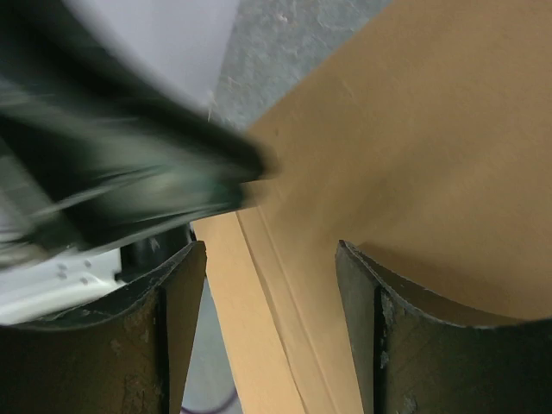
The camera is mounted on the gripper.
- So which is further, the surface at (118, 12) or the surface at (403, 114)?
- The surface at (118, 12)
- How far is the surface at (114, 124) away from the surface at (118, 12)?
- Approximately 48.7 centimeters
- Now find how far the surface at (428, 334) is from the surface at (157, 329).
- Approximately 6.7 centimeters
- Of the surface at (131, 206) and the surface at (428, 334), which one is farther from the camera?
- The surface at (131, 206)
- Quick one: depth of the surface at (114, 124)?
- Approximately 10.8 centimeters
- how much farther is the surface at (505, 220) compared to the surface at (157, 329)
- Approximately 4.4 centimeters
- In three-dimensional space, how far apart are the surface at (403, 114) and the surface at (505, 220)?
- Approximately 6.8 centimeters
